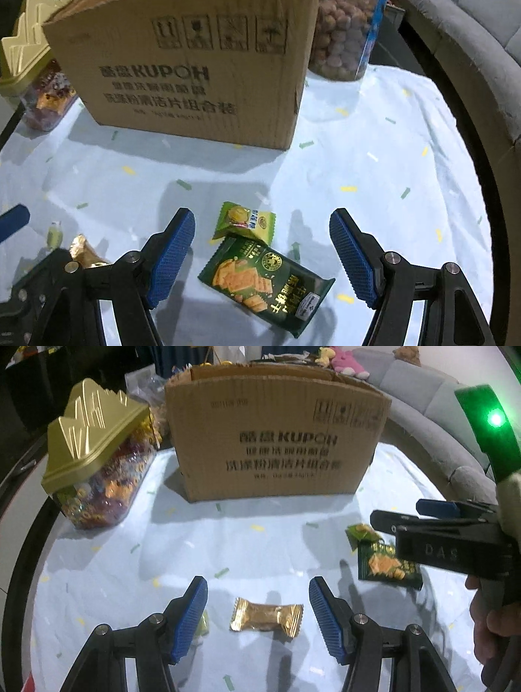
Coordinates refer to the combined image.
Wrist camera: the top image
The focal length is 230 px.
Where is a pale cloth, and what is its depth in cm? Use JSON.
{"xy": [389, 153], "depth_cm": 21.5}
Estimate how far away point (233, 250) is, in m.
0.156
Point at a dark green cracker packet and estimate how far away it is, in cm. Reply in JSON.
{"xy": [268, 283], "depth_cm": 13.9}
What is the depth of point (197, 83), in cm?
15.4
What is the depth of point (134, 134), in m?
0.223
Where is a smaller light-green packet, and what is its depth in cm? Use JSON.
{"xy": [246, 222], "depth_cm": 15.8}
